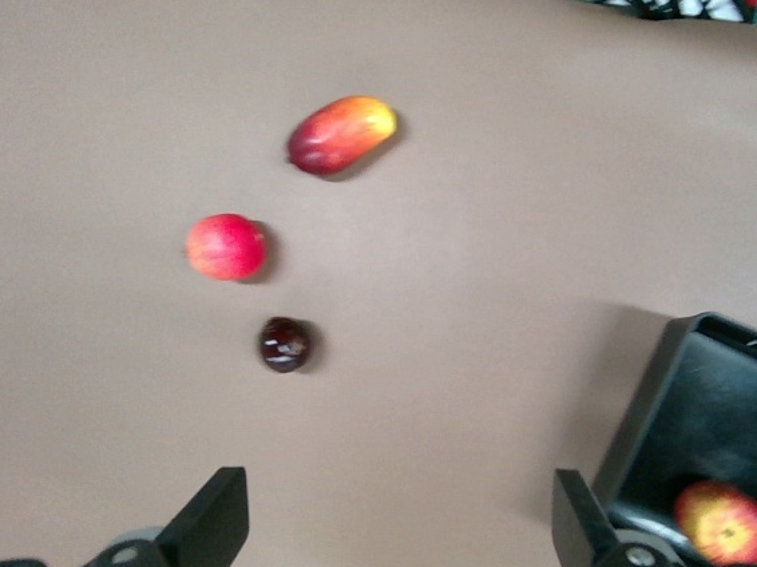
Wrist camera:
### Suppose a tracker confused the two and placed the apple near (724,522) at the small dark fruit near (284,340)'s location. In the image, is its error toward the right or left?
left

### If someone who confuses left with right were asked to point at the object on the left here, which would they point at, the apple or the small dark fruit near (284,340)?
the apple

